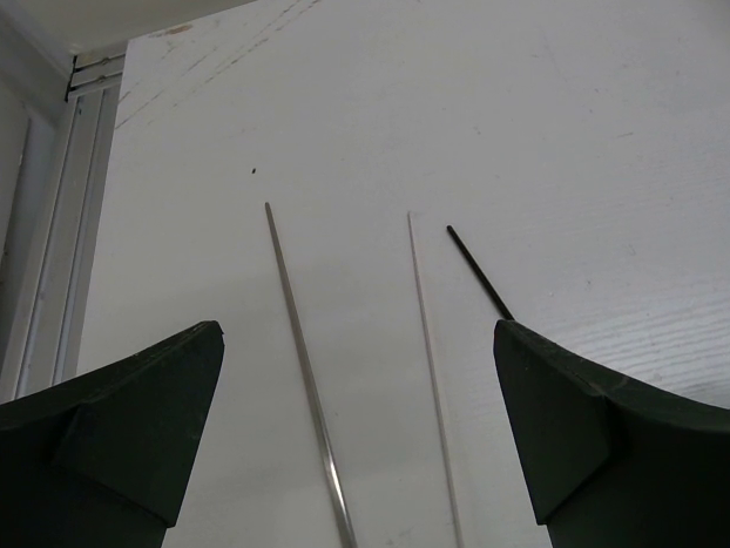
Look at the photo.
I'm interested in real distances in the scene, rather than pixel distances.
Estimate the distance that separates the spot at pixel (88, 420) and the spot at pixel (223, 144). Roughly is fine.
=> 33 centimetres
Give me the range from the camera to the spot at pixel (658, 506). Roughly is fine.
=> 6 centimetres
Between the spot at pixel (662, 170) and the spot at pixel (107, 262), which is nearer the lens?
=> the spot at pixel (662, 170)
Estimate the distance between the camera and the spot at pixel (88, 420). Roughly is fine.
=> 8 centimetres
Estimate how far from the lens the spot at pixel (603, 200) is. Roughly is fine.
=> 29 centimetres
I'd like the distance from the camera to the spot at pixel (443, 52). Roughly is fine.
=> 38 centimetres
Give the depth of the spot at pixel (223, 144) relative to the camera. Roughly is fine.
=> 38 centimetres
